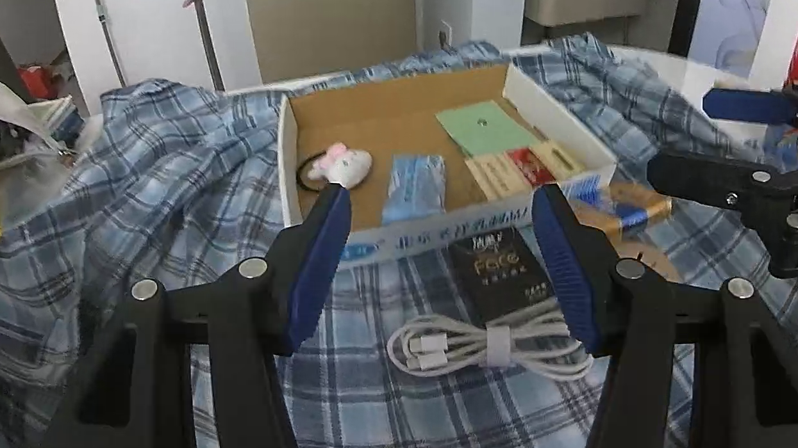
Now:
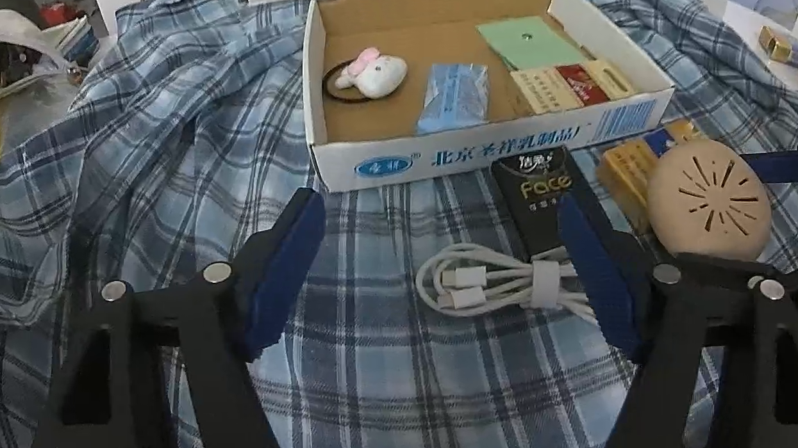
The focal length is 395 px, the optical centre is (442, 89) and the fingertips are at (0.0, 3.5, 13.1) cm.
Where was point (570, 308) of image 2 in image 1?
[523, 365]
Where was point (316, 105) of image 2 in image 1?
[291, 196]
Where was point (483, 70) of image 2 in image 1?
[440, 161]
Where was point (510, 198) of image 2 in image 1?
[465, 275]
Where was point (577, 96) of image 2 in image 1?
[525, 179]
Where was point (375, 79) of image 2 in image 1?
[344, 173]
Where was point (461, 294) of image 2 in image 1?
[427, 358]
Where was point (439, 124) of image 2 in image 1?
[400, 213]
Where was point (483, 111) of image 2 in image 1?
[440, 199]
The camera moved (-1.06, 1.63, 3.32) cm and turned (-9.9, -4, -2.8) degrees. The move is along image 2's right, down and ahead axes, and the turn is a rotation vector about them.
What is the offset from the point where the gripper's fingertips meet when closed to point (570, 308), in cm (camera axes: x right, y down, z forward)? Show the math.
Match in image 1: (523, 365)
Lens distortion: too large to triangulate
Depth ~ 15.9 cm
Right of the camera ~ 6.1 cm
Down from the camera ~ 10.4 cm
Offset = (right, down, depth) - fingertips = (6.1, 10.4, 15.9) - (0.0, 3.5, 13.1) = (6.1, 6.9, 2.8) cm
Between the fingers? no
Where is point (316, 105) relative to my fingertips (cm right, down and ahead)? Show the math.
Match in image 1: (291, 196)
Lens distortion: too large to triangulate
Depth ~ 23.8 cm
Right of the camera ~ -7.9 cm
Down from the camera ~ 1.0 cm
Offset = (right, down, depth) - fingertips = (-7.9, 1.0, 23.8) - (0.0, 3.5, 13.1) = (-7.9, -2.5, 10.7) cm
Between the fingers? no
